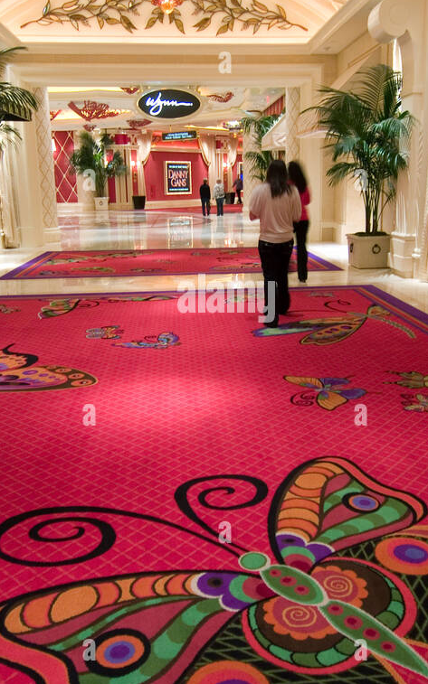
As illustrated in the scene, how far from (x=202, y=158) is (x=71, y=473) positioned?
29.8m

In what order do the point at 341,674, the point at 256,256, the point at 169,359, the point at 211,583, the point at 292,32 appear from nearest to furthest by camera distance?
the point at 341,674 → the point at 211,583 → the point at 169,359 → the point at 256,256 → the point at 292,32

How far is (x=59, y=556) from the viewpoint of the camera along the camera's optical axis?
7.34 feet

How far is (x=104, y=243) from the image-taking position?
13.2 metres

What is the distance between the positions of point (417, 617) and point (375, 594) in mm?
145

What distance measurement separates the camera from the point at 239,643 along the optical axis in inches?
71.8

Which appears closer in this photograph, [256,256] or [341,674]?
[341,674]

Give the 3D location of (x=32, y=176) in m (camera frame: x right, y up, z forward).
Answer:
(-3.55, 3.24, 13.13)

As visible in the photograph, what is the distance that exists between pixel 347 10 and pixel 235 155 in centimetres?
2391

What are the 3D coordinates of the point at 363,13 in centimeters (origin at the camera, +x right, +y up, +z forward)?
(216, 476, 962)

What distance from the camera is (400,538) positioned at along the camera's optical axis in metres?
2.29

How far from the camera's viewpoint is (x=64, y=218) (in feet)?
73.3

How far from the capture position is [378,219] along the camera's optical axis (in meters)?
9.03

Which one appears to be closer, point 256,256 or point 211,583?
point 211,583

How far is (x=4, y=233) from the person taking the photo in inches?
510

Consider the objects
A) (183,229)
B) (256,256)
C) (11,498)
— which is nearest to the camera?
(11,498)

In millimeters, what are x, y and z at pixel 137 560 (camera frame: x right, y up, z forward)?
(-248, -717, 2196)

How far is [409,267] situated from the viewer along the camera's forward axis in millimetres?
8144

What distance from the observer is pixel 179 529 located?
2377mm

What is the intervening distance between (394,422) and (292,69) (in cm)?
1105

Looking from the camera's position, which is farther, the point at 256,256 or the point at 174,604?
the point at 256,256

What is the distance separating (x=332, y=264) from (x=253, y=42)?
5426 mm

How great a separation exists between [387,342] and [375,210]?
431 centimetres
